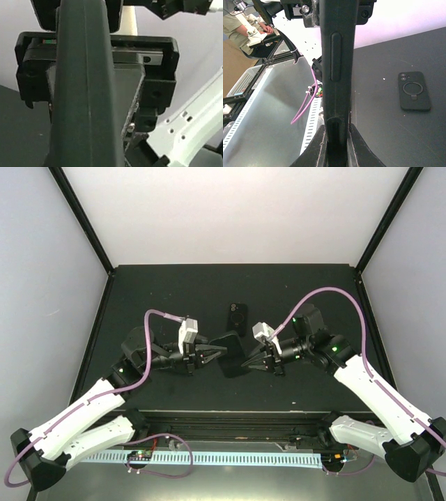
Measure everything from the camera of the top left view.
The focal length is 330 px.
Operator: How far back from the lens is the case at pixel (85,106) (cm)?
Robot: around 7.6 centimeters
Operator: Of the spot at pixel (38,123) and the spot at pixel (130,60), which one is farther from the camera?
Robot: the spot at pixel (38,123)
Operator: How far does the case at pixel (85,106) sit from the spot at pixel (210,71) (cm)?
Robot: around 74.3 centimeters
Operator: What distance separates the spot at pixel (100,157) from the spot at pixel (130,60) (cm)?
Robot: around 13.1 centimeters
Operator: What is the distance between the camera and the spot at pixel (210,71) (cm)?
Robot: around 78.1 centimeters
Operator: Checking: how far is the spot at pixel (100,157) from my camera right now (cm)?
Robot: around 7.0 centimeters
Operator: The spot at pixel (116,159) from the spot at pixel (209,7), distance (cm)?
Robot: around 27.1 centimeters
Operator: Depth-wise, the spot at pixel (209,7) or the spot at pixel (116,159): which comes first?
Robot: the spot at pixel (116,159)
